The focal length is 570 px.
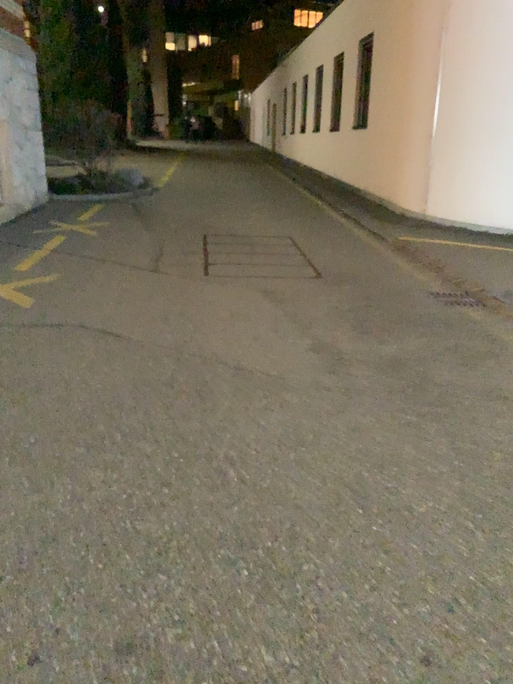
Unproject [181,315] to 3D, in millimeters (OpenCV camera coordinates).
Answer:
(-555, -145, 4320)

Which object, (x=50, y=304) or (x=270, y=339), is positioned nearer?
(x=270, y=339)

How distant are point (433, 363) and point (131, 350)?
1.93 metres

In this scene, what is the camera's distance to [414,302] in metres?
4.97

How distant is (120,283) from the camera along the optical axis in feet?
16.3

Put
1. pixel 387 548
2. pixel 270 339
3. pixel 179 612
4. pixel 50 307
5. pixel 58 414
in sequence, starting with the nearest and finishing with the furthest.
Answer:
pixel 179 612 < pixel 387 548 < pixel 58 414 < pixel 270 339 < pixel 50 307

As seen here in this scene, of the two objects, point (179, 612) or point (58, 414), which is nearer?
point (179, 612)

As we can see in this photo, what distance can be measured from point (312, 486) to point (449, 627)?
78cm

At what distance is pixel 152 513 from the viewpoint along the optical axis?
2176mm

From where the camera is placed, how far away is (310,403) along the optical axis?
10.1 ft

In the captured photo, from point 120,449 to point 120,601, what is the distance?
0.89 meters

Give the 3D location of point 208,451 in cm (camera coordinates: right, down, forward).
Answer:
(-21, 53, 260)

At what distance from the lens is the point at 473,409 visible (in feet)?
10.2

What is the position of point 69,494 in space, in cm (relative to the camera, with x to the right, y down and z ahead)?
(-73, 63, 226)

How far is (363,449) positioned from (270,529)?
2.43 feet

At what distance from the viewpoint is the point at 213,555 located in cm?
198

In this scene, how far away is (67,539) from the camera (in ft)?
6.63

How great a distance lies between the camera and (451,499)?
2.34 m

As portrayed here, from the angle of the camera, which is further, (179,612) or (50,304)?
(50,304)

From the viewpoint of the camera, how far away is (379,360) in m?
3.68

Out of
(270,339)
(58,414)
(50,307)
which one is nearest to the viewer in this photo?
(58,414)

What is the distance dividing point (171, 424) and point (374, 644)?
1.43 metres

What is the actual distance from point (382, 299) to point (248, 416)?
248cm
